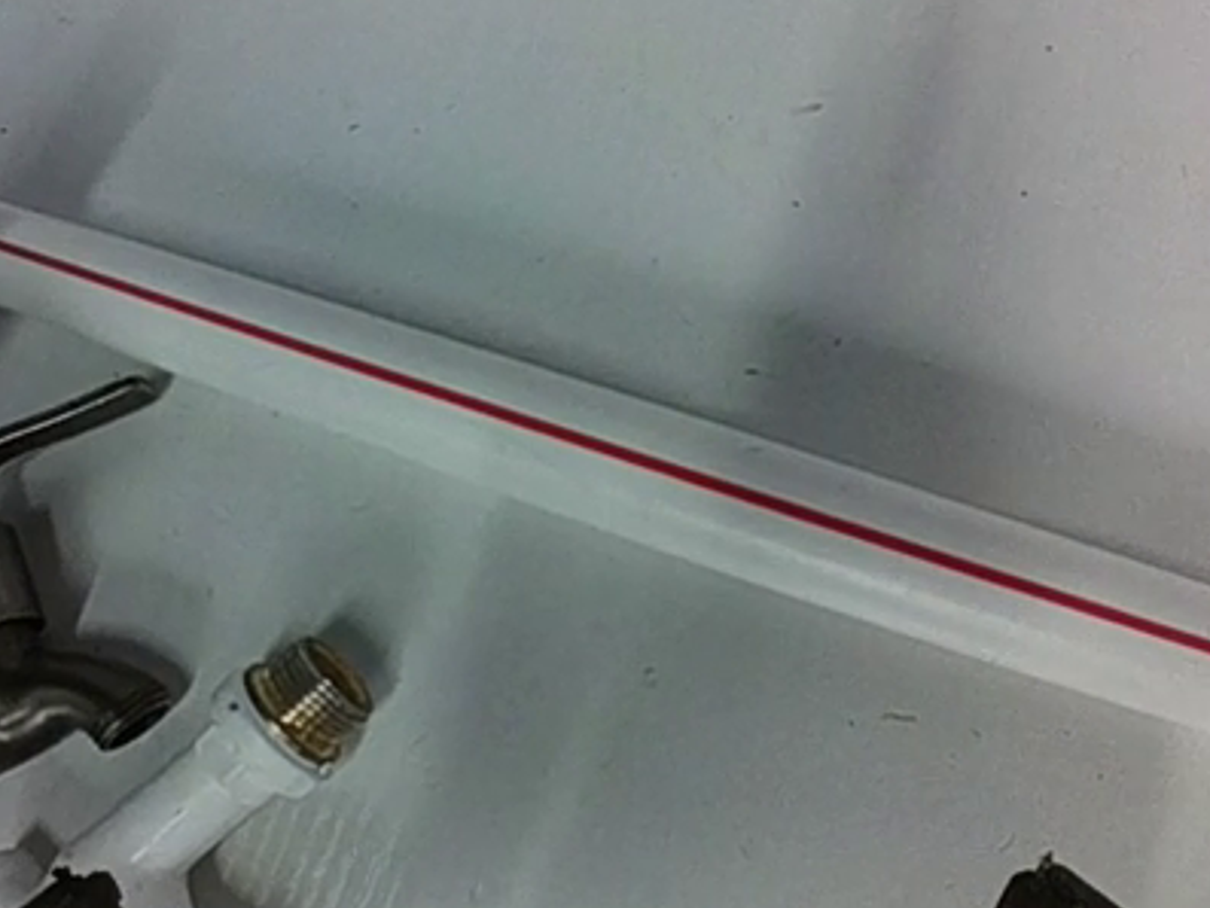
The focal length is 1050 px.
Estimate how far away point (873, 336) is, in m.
0.204
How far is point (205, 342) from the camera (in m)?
0.205
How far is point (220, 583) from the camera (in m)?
0.217
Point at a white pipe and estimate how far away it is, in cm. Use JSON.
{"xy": [1016, 598], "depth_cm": 16.0}
